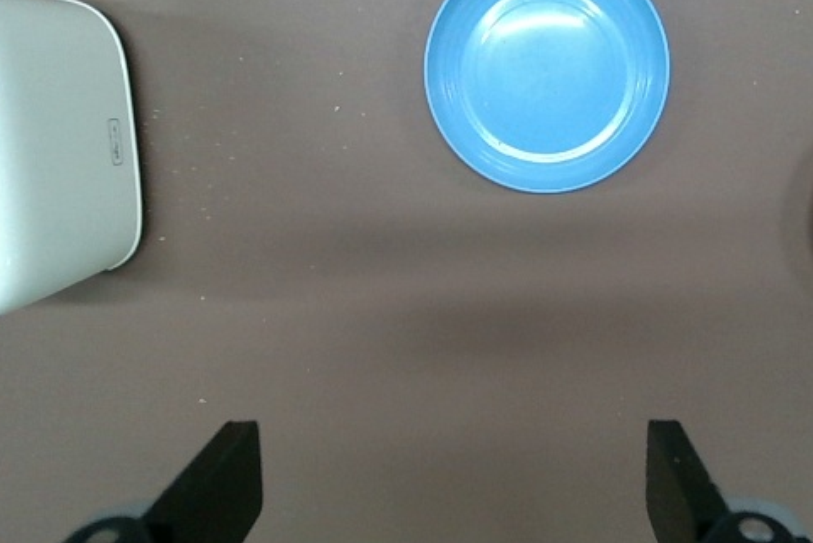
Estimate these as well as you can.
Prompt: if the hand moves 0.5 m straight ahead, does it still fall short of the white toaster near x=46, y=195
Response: no

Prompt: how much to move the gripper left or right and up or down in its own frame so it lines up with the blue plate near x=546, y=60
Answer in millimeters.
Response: 51 mm right / 133 mm up

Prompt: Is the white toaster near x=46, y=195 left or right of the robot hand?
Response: left

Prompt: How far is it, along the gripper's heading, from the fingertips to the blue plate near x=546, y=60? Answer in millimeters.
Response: about 394 mm

